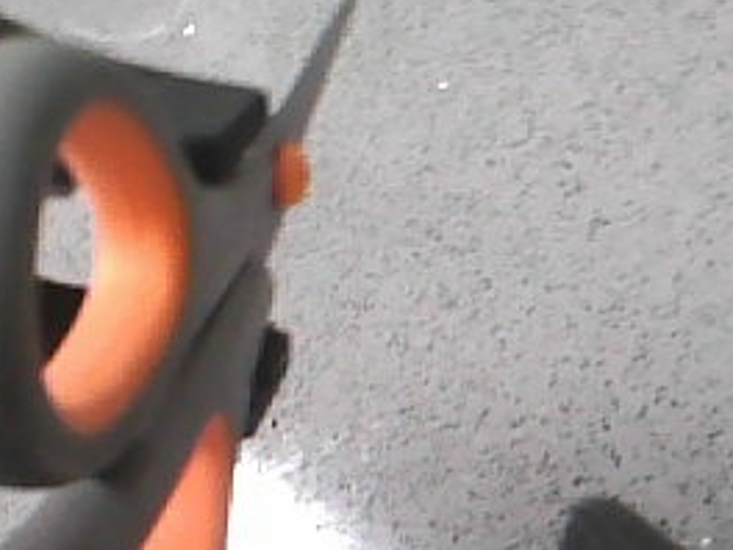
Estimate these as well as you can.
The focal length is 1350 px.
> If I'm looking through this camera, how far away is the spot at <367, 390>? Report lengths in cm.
About 48.7 centimetres.
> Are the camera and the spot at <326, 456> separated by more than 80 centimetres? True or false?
False.
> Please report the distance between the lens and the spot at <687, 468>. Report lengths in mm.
About 386 millimetres.
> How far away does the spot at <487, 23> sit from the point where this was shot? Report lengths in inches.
About 21.8 inches.
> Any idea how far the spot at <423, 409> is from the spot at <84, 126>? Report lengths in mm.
About 358 millimetres.
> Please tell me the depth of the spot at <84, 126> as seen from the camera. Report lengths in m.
About 0.112 metres.
